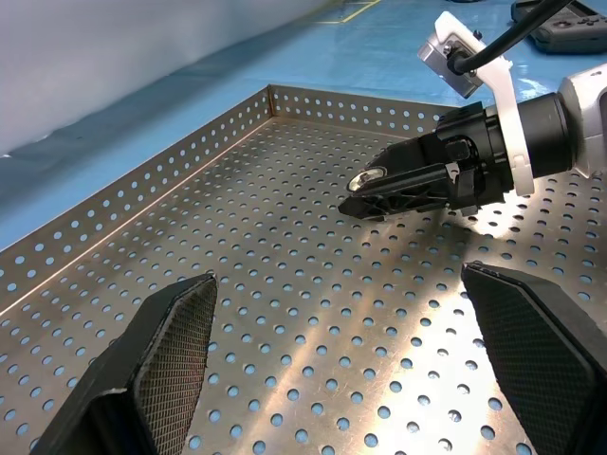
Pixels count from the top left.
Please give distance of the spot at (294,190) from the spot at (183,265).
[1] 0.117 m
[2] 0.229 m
[1]
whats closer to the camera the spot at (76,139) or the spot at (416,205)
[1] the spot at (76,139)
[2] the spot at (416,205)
[2]
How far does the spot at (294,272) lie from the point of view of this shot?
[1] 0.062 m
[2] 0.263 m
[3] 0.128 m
[2]
